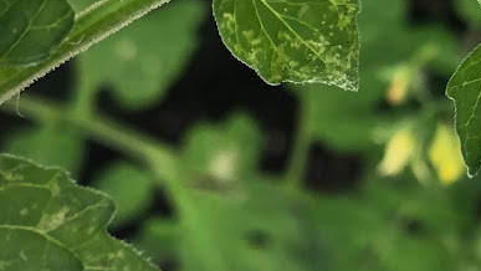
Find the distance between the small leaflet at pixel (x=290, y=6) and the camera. 7.4 in
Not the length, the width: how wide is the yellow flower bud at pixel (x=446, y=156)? 0.3 in
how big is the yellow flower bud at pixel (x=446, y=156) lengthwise 0.5 in
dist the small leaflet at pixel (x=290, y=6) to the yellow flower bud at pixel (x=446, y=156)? 4.0 in
